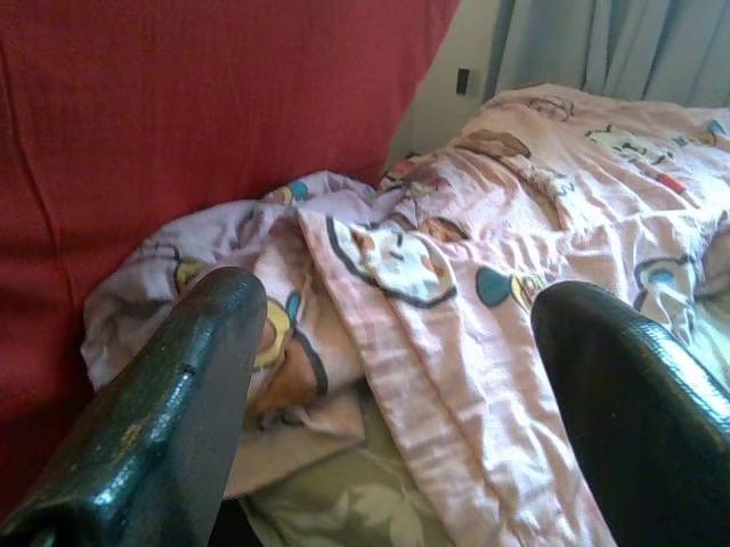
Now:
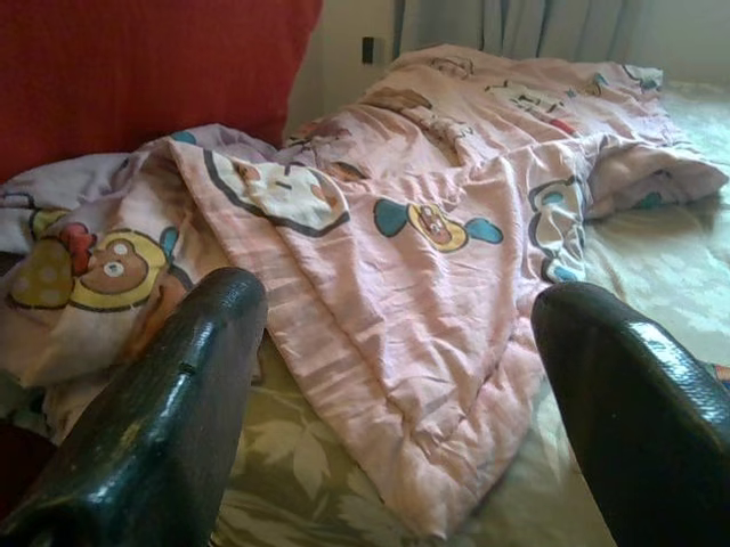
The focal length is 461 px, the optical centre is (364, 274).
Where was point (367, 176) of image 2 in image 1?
[468, 235]
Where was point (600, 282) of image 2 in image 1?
[709, 372]
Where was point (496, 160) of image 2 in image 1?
[602, 229]
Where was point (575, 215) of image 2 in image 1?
[686, 299]
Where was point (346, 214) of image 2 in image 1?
[454, 289]
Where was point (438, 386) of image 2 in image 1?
[536, 475]
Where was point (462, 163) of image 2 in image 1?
[563, 225]
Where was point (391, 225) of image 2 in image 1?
[493, 295]
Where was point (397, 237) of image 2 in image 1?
[498, 308]
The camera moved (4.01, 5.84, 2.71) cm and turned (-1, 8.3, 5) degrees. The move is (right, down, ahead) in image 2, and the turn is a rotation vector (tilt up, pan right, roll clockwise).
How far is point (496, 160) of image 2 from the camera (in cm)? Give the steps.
Match in image 1: (602, 229)
Lens distortion: small
With the camera's turn undone = (602, 229) rotated by (1, -8.3, -5) degrees = (519, 207)
Disparity in y = 207 - 160 = 47 px
Pixels from centre = 207 - 274 = -67 px
Depth = (focal length * move down - pixels from centre * move ahead) / disparity = (461 * 5.84 - (-67) * 2.71) / 47 = (2692.24 - (-181.57)) / 47 = 2873.81 / 47 = 61.1 cm
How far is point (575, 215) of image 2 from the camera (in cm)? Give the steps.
Match in image 1: (686, 299)
Lens distortion: small
With the camera's turn undone = (686, 299) rotated by (1, -8.3, -5) degrees = (596, 266)
Disparity in y = 266 - 215 = 51 px
Pixels from centre = 266 - 274 = -8 px
Depth = (focal length * move down - pixels from centre * move ahead) / disparity = (461 * 5.84 - (-8) * 2.71) / 51 = (2692.24 - (-21.68)) / 51 = 2713.92 / 51 = 53.2 cm
